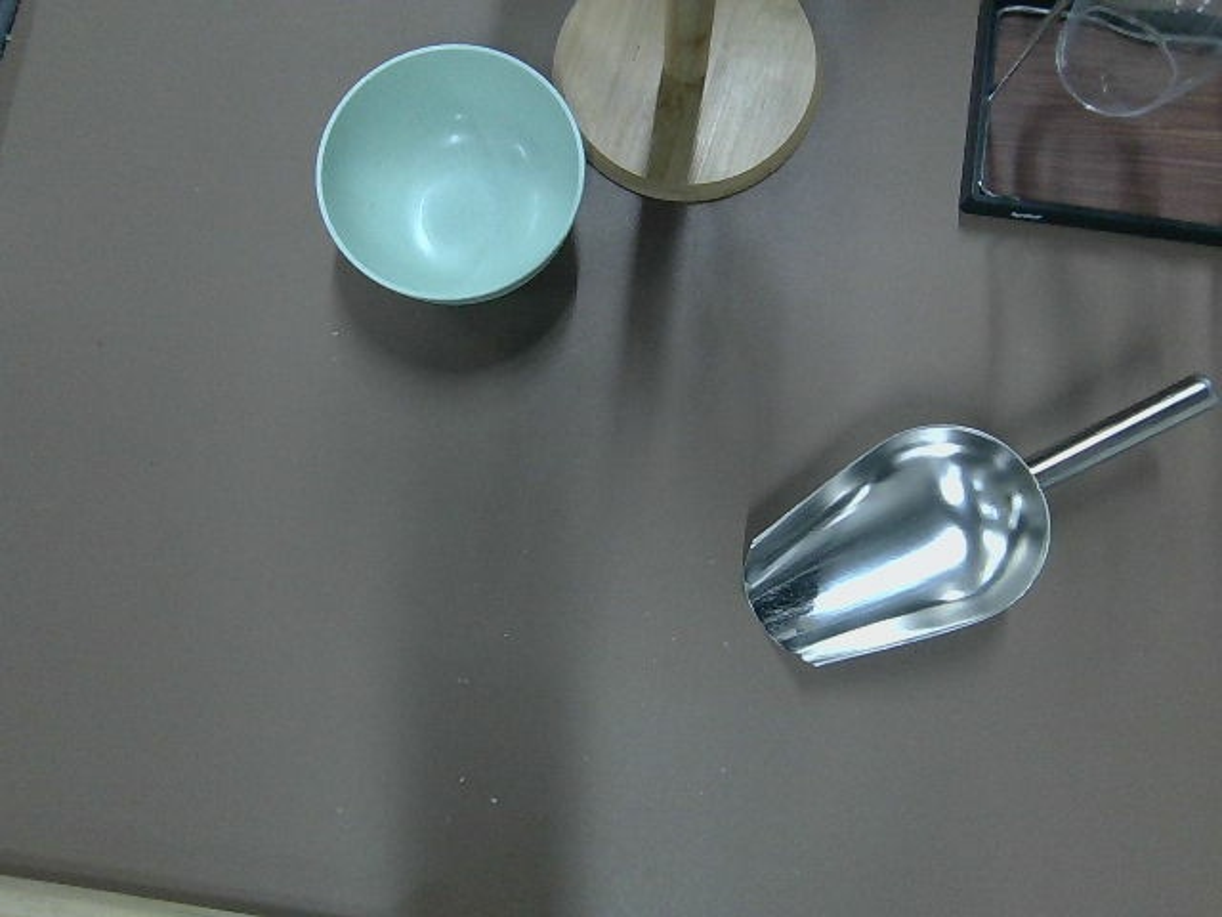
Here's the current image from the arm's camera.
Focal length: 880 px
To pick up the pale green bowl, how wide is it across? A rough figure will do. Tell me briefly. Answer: About 0.13 metres across.
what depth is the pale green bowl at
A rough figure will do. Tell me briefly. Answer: 0.49 metres, roughly.
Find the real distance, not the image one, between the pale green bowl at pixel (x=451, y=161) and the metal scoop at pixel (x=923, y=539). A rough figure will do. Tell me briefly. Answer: About 0.32 metres.
